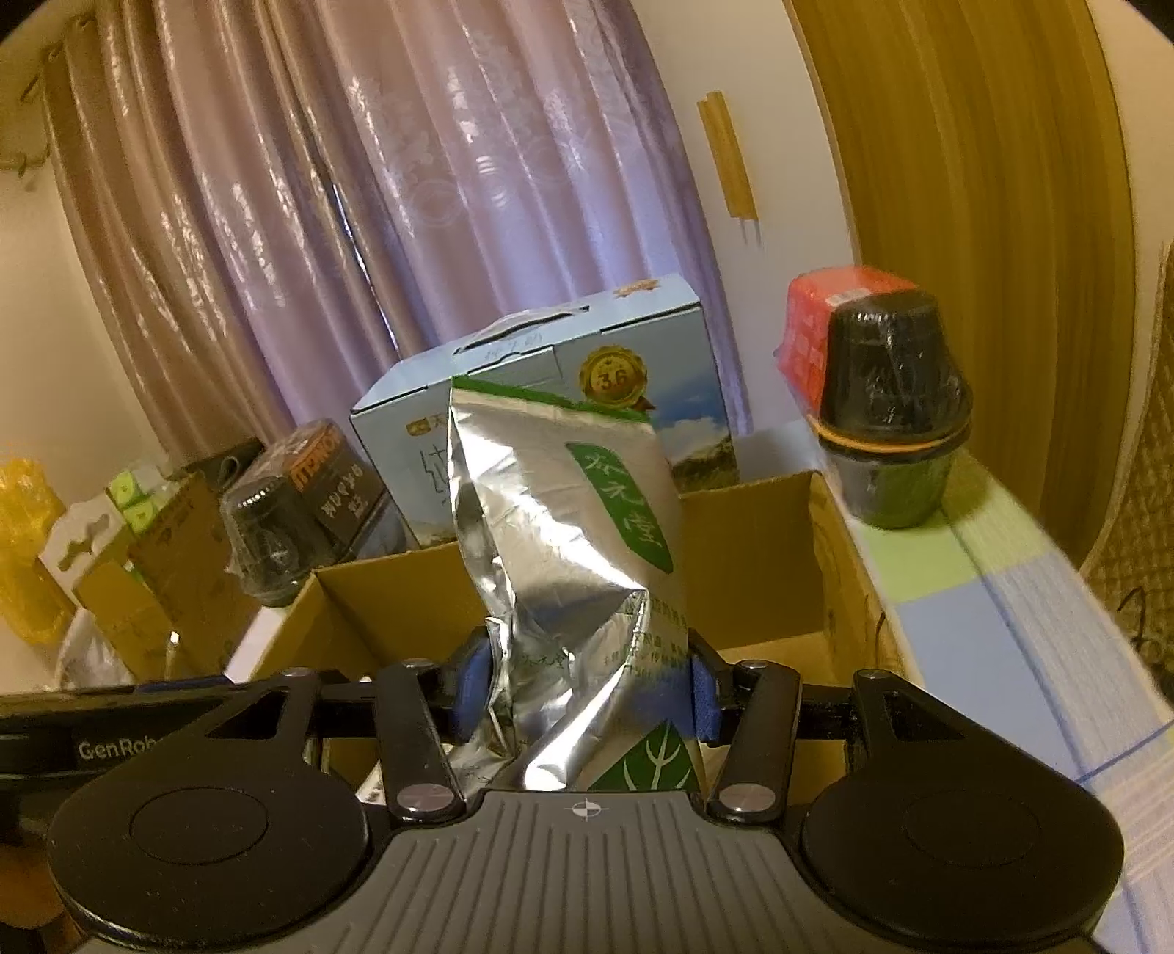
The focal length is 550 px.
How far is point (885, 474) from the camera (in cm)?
34.5
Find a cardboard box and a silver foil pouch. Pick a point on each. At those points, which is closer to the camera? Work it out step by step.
Cardboard box: at (633, 346), depth: about 35.7 cm
Silver foil pouch: at (564, 494), depth: about 12.8 cm
Compare the depths: 12.8 < 35.7
Closer: silver foil pouch
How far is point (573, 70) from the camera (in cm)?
97.3
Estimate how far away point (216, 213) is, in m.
1.075
